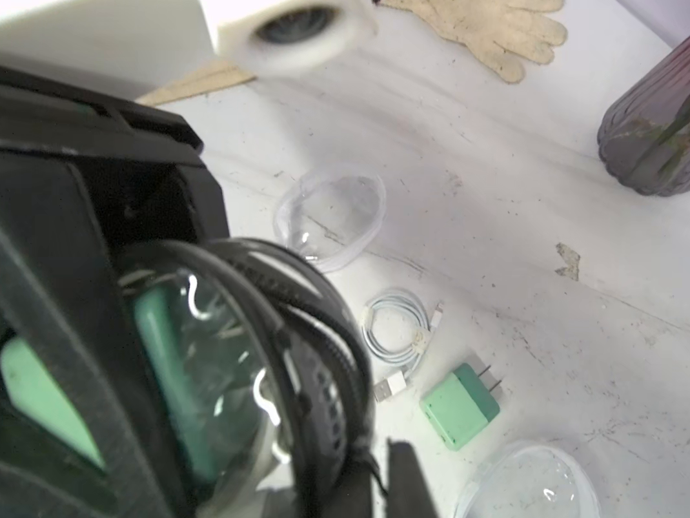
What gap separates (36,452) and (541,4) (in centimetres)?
57.0

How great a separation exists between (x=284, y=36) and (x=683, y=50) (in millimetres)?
363

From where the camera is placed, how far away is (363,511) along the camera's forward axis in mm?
78

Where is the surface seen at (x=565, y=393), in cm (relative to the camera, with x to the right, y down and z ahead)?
(17.9, 10.0, 34.7)

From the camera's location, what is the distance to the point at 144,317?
0.094 meters

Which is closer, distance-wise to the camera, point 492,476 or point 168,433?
point 168,433

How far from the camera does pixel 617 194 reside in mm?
399

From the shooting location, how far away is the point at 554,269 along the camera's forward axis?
37.9 cm

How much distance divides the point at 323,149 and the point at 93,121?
1.069 ft

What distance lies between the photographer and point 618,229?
389 millimetres

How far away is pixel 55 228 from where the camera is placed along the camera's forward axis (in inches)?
3.39

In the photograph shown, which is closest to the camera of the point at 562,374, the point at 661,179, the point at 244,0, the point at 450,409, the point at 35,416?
the point at 244,0

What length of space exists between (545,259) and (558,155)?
107 millimetres

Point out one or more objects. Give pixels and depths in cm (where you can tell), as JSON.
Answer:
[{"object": "white cable", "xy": [397, 336]}, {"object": "mint-green charger", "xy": [461, 409], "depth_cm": 32.1}]

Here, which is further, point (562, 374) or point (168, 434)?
point (562, 374)

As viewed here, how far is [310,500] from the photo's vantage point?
83mm

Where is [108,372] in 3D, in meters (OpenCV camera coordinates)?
(-0.043, 0.019, 0.086)

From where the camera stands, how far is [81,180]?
9.4 cm
